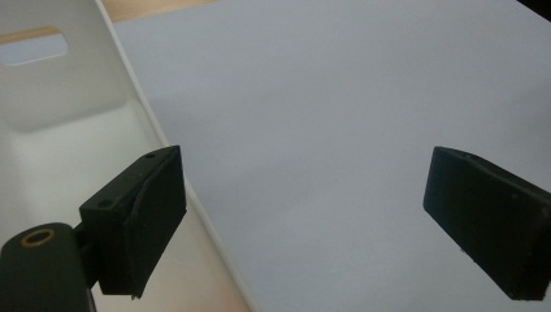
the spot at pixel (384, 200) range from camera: 0.236 m
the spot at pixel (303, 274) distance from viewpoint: 0.198 m
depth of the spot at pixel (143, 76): 0.277 m
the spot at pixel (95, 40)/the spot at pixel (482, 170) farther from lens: the spot at pixel (95, 40)
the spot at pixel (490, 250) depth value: 0.074 m
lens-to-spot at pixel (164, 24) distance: 0.320 m
